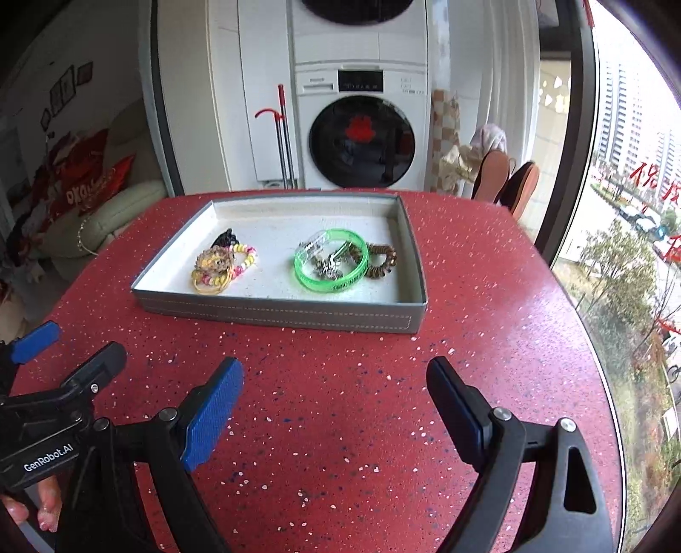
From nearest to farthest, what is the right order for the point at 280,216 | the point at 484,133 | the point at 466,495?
1. the point at 466,495
2. the point at 280,216
3. the point at 484,133

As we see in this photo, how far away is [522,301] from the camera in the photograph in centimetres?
23.0

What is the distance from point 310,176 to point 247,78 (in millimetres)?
623

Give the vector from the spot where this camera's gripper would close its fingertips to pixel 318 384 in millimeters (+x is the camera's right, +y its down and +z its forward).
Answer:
(-12, 32, 53)

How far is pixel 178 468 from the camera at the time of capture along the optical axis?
0.047 meters

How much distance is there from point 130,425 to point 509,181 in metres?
1.022

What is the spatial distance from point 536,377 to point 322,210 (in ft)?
1.091

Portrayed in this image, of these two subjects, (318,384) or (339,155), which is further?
(339,155)

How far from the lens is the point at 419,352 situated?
198 millimetres

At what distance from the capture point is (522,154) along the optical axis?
735mm

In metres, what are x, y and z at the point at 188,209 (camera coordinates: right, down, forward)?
(-0.287, -0.160, 0.444)

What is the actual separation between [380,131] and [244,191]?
0.833 m

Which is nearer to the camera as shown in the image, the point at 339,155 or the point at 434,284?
the point at 434,284

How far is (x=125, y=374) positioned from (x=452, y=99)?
56.14 inches

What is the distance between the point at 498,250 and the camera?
0.976ft

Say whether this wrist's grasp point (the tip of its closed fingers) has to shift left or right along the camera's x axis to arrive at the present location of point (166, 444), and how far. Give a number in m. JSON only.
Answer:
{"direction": "left", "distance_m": 0.049}

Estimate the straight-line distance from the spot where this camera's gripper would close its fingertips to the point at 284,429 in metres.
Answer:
0.072

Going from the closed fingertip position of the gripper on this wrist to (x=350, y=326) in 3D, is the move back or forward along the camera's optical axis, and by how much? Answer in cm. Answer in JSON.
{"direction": "forward", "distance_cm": 8.1}

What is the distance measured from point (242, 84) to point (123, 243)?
1.047 m

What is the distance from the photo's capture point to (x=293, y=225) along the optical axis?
0.347 meters

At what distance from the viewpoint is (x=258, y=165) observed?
1227 millimetres

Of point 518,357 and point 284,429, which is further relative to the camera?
point 518,357

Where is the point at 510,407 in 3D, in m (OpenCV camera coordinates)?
(0.135, 0.089, 0.151)

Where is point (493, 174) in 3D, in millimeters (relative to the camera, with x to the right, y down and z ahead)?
(519, -374, 669)

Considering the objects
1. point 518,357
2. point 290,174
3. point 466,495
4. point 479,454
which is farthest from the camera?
point 290,174

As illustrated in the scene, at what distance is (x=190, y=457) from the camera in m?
0.057

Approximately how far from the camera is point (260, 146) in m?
1.150
